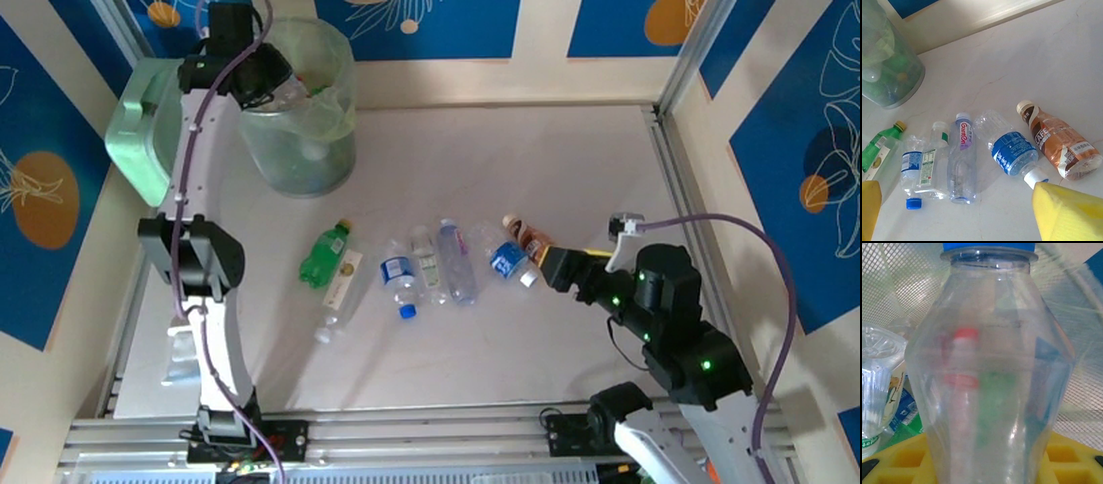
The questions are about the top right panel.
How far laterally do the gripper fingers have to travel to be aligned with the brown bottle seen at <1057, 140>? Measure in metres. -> Roughly 0.147 m to the right.
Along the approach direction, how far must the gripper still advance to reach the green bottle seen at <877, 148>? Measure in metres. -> Around 0.340 m to go.
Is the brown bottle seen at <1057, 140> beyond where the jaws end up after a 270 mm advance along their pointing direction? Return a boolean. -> false
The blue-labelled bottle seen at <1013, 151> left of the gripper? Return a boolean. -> false
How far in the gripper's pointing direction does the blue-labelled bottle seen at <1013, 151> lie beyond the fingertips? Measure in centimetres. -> Approx. 18.3 cm.
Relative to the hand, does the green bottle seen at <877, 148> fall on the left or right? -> left
